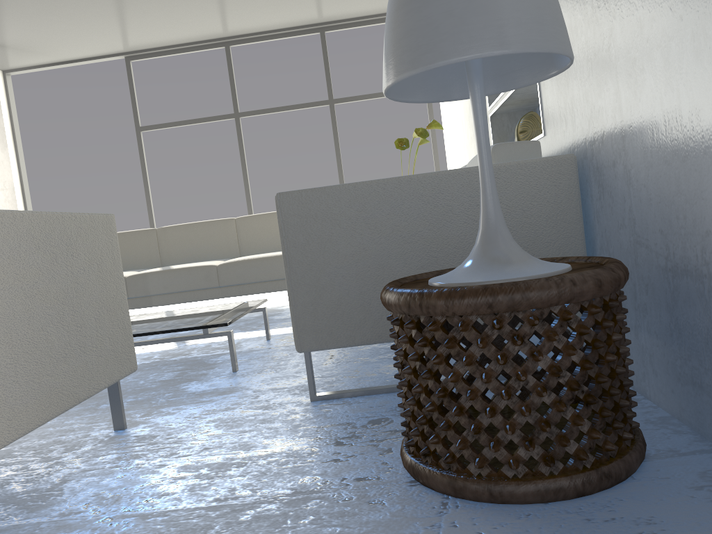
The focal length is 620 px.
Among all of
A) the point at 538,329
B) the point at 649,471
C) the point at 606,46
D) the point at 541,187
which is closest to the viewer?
the point at 538,329

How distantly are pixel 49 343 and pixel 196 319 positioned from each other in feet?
3.83

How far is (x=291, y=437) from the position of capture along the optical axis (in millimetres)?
1453

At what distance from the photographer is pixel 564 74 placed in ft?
5.59

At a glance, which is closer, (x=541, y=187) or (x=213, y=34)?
(x=541, y=187)

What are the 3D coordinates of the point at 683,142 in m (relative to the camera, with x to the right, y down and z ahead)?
(0.58, -0.22, 1.09)

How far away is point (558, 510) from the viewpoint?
3.11 feet

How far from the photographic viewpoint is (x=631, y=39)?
1.25 meters

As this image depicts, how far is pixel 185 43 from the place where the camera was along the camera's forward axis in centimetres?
611

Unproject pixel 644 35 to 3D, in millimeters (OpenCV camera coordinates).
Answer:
(556, -445, 1186)

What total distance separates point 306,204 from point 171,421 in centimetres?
72

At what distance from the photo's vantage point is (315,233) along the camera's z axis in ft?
5.42

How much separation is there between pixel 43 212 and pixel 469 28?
3.18 ft

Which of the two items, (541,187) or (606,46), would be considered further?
(541,187)

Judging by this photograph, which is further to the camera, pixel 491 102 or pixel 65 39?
pixel 65 39

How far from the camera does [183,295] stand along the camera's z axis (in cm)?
374

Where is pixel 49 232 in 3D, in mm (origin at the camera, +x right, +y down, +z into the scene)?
(-670, -75, 1349)

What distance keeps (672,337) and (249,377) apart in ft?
4.54

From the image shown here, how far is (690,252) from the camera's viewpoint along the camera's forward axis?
3.65ft

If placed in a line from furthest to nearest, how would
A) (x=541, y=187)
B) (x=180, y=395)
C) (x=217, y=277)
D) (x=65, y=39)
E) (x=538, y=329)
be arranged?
(x=65, y=39) > (x=217, y=277) > (x=180, y=395) > (x=541, y=187) > (x=538, y=329)

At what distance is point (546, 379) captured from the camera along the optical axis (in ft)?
3.18

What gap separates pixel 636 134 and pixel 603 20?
295mm

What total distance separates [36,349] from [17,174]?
5848 mm
